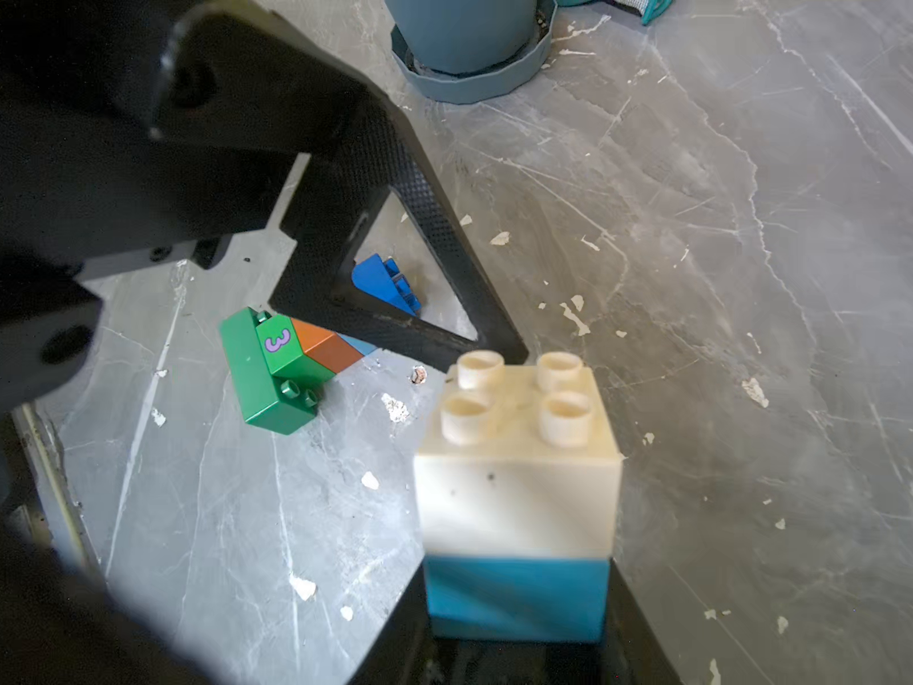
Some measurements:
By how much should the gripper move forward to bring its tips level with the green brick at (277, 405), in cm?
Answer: 9.8 centimetres.
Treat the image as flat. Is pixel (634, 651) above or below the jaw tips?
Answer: Below.
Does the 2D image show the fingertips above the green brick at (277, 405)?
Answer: No.
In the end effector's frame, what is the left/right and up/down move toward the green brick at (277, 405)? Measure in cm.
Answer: Left: 11.9 centimetres and down: 2.5 centimetres.
